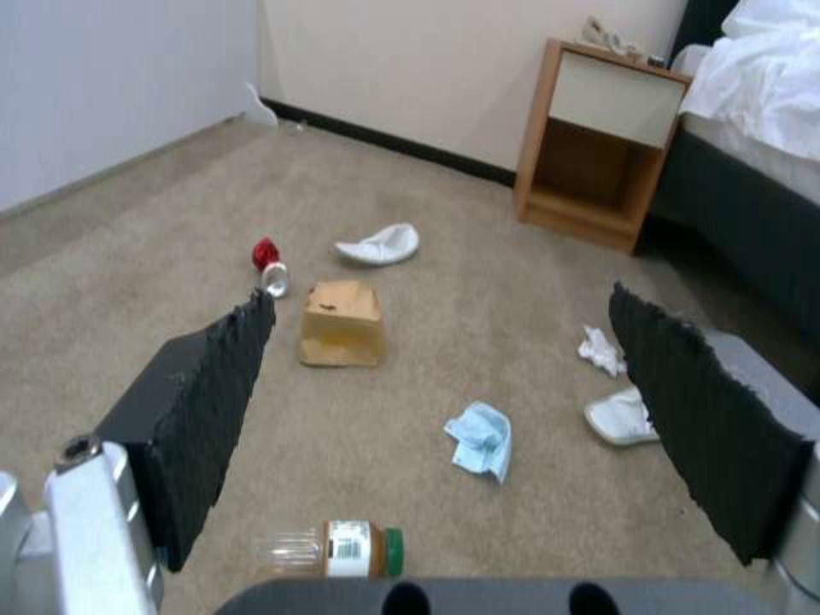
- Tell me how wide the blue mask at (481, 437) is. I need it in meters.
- 0.110 meters.
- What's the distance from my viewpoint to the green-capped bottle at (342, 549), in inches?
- 17.8 inches.
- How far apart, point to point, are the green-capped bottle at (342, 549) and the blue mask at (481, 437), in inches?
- 11.0 inches.
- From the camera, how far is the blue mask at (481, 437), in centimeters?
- 65.8 centimeters.
